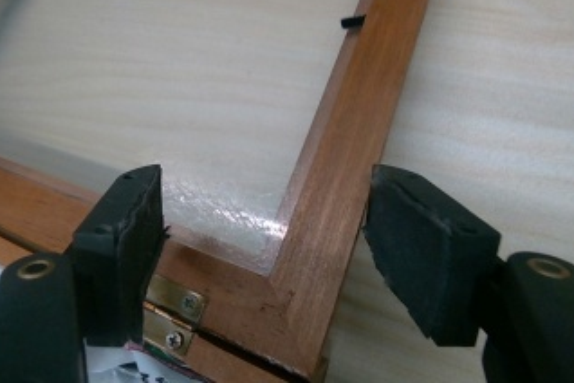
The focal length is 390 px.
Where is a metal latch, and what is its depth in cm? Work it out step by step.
Position in the image: (175, 306)
Endpoints: (156, 346), (181, 286)
Span in the image = sqrt((181 - 156)**2 + (346 - 286)**2) = 65 px
Actual span ~ 1.6 cm
Distance from the camera = focal length * actual span / span in the image = 390 * 1.6 / 65 = 9.6 cm
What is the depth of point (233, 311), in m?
0.098
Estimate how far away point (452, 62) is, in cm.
14.9
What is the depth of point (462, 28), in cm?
15.1
